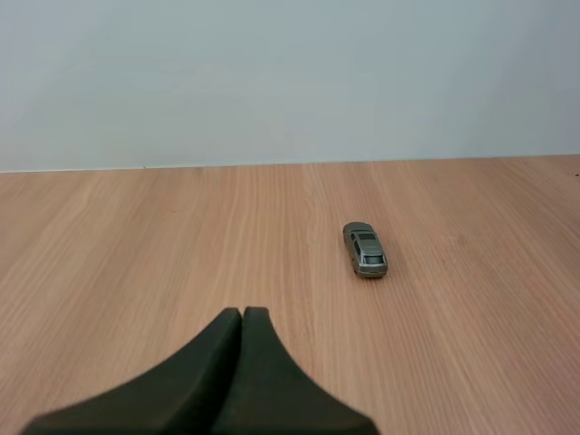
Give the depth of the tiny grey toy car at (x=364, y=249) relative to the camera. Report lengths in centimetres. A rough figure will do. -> Around 31 cm
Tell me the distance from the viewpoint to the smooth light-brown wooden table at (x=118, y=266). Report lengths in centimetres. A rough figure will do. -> Around 33 cm
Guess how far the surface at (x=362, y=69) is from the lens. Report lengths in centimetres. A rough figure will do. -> Around 43 cm
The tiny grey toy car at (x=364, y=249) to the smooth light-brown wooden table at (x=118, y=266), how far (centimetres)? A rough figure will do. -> Around 21 cm
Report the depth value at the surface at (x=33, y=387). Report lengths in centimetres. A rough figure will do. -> Around 24 cm
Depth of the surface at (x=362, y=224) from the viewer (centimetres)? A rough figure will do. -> Around 35 cm
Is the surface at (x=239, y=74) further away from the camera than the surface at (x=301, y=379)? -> Yes
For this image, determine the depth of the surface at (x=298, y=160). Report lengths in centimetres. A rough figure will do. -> Around 49 cm
